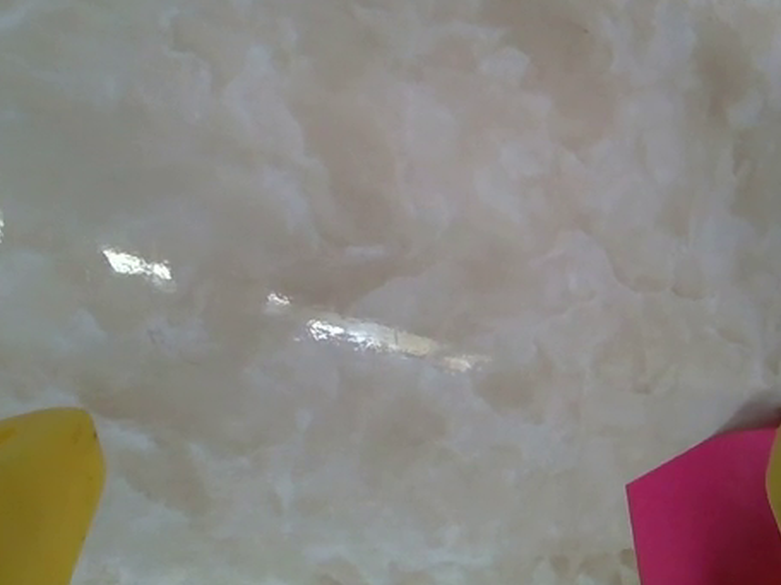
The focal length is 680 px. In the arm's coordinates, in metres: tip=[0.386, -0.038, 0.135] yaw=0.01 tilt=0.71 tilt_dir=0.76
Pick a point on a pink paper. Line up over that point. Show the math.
Pink paper: at (709, 549)
Going straight down, the gripper lands at: (215, 318)
Offset right in the picture ≈ 0.217 m
Offset up in the picture ≈ -0.121 m
Picture right, in the arm's axes = (cos(yaw), sin(yaw)) = (cos(0.01), sin(0.01)) = (1.000, 0.010)
Picture up, in the arm's axes = (-sin(yaw), cos(yaw)) = (-0.010, 1.000)
Move = offset right * picture right + offset up * picture up = 0.217 * (1.000, 0.010) + (-0.121) * (-0.010, 1.000) = (0.218, -0.119) m
Goal = tip + move = (0.386, -0.038) + (0.218, -0.119) = (0.604, -0.157) m
Length of the move = sqrt(0.218^2 + (-0.119)^2) = 0.248 m
Lined up before moving (within 0.02 m)? 0.248 >= 0.02, so no
